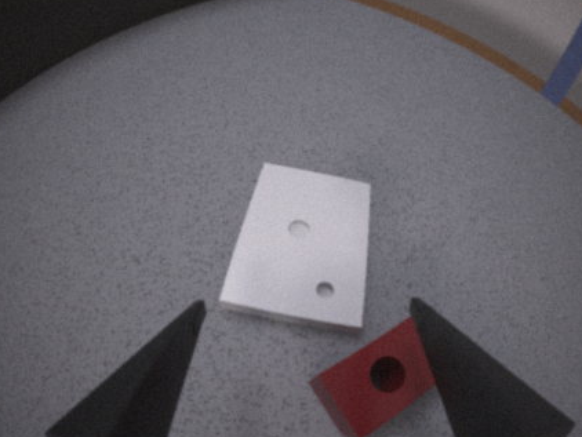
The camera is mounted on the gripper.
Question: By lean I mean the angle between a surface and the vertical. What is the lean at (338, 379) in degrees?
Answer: About 90 deg

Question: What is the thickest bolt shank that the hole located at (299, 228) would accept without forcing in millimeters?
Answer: About 15 millimeters

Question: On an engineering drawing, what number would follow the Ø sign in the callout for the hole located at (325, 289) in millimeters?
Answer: About 11 millimeters

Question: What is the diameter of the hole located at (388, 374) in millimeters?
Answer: About 19 millimeters

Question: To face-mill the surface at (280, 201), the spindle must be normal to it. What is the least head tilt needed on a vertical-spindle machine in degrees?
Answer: About 0 deg

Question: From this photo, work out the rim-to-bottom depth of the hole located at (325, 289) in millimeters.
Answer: About 8 millimeters

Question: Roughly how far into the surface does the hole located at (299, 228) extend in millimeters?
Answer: About 4 millimeters

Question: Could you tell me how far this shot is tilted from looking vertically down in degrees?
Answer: About 36 deg

